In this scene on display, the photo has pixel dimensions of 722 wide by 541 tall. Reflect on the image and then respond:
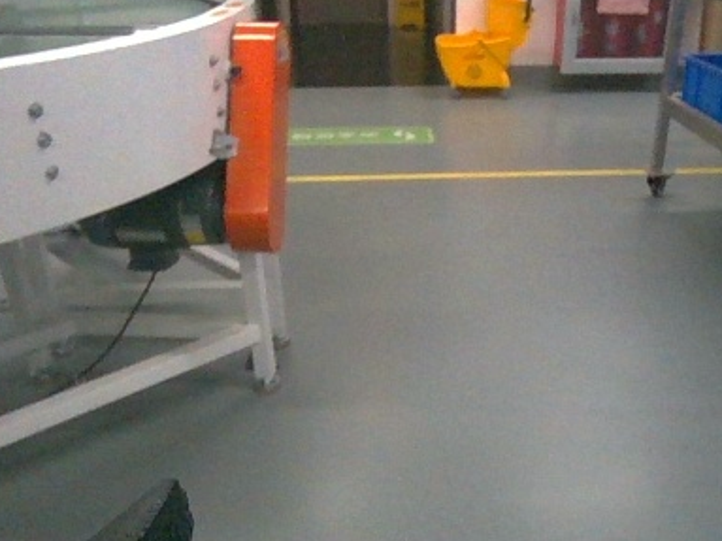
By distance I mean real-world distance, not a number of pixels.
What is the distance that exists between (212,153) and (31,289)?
2.105 feet

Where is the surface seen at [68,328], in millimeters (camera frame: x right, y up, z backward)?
(-653, -135, -1805)

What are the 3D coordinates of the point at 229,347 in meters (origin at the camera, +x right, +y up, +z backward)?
(-0.280, -0.169, -1.690)

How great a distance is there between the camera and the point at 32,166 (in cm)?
111.7

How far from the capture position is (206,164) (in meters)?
1.405

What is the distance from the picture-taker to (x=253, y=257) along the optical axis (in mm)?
1643

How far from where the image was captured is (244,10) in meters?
1.542

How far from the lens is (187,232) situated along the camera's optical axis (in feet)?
4.828

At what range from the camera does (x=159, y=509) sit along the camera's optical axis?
0.296ft

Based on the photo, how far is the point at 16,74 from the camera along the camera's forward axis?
1.080 meters

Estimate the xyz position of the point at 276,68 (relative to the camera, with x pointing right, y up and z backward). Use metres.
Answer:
(-0.148, 0.363, -1.444)

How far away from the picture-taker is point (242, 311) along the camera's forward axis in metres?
1.931

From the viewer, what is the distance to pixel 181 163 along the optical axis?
1337 millimetres
